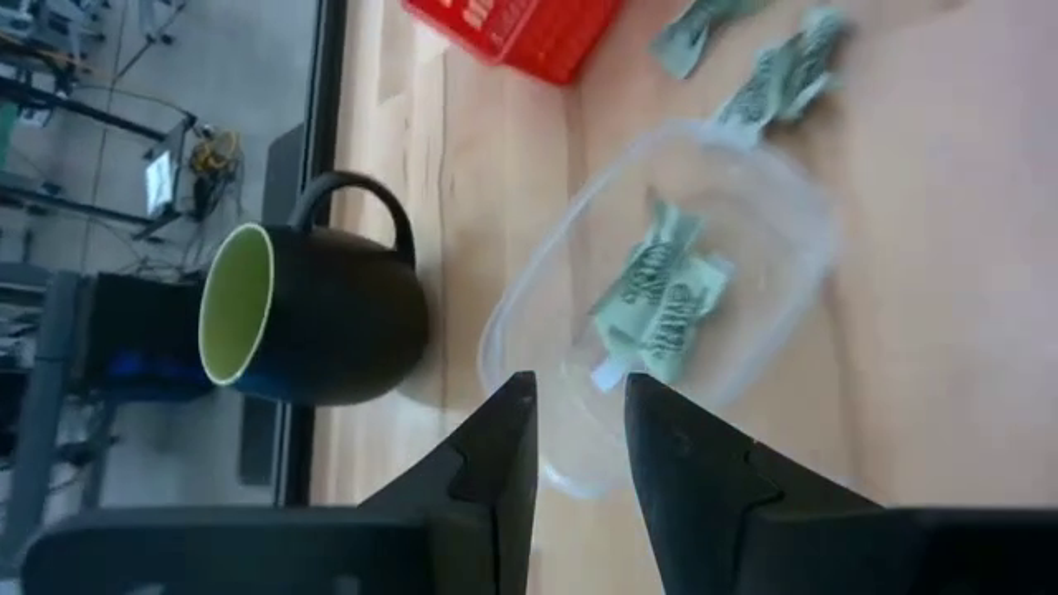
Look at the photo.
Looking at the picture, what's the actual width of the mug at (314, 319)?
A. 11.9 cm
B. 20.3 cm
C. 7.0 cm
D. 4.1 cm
A.
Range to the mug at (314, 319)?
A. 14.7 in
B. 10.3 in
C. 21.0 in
B.
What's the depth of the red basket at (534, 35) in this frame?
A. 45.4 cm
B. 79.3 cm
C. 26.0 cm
C.
